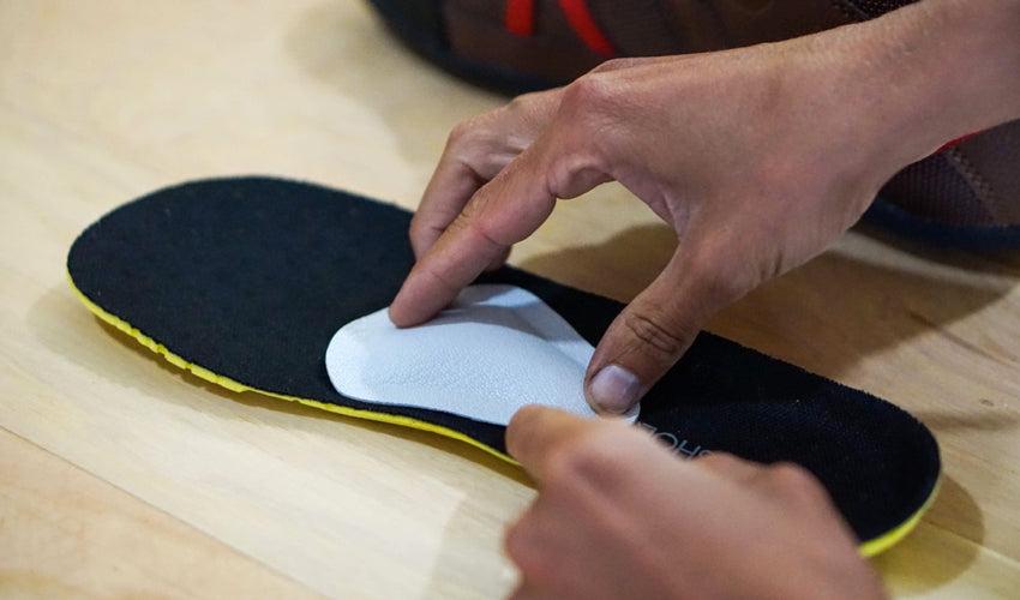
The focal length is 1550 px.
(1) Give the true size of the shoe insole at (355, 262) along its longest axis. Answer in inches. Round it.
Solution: close to 11 inches
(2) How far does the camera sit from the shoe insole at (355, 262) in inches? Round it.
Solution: About 20 inches from the camera.
